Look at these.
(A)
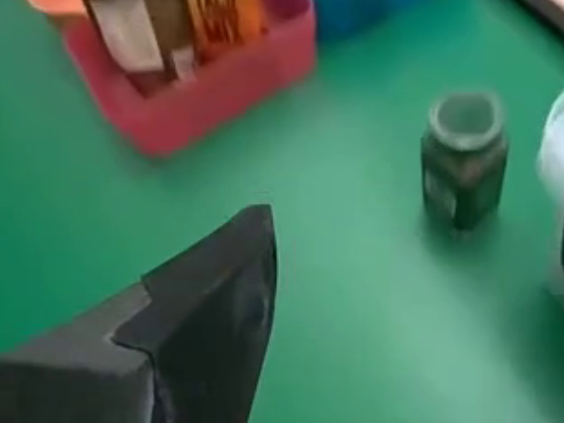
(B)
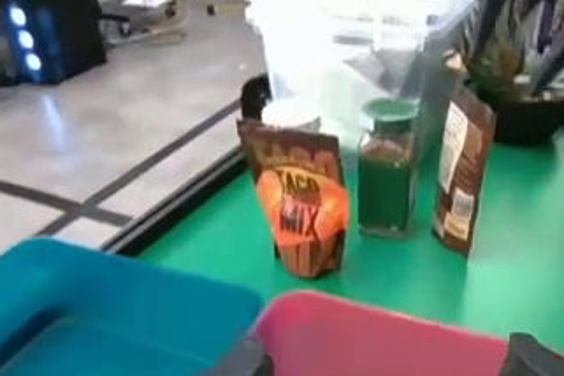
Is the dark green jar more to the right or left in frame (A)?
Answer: Right.
